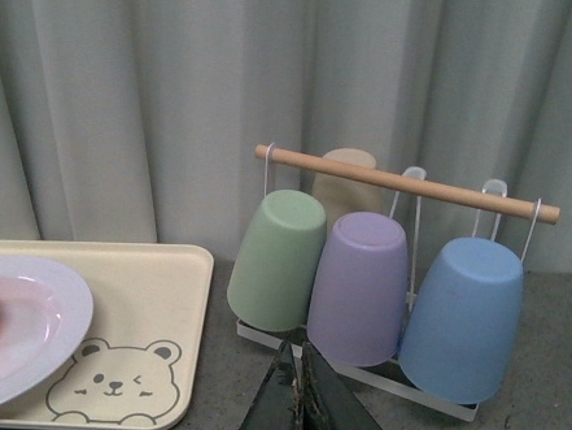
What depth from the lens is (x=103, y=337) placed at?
0.493 m

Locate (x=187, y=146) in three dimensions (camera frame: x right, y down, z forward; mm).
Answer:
(-108, -75, 560)

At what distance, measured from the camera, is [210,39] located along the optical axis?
49.7 centimetres

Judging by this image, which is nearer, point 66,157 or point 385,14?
point 385,14

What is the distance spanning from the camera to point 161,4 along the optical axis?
19.33 inches

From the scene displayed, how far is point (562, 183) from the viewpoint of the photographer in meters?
0.611

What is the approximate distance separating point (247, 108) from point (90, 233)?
0.255 meters

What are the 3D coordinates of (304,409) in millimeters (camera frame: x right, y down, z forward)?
(3, 31, 82)

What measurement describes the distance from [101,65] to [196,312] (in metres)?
0.265

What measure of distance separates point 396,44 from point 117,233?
37.7cm

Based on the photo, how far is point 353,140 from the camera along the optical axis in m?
0.569

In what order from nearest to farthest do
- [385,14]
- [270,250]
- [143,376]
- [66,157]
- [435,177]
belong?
[270,250] → [143,376] → [385,14] → [66,157] → [435,177]

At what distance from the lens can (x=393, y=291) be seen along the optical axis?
0.381 m

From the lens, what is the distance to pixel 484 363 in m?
0.364

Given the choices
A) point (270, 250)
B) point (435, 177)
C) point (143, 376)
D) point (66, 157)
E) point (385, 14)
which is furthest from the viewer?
point (435, 177)

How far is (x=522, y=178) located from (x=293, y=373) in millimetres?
626

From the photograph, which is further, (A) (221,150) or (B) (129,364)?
(A) (221,150)

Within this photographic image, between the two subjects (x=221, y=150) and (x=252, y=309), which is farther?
(x=221, y=150)

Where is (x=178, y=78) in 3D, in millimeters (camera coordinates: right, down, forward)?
(-110, -138, 523)

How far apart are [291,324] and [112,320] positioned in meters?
0.202

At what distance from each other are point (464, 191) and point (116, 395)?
33.5cm

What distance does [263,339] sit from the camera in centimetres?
49.8

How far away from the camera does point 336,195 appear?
19.22 inches
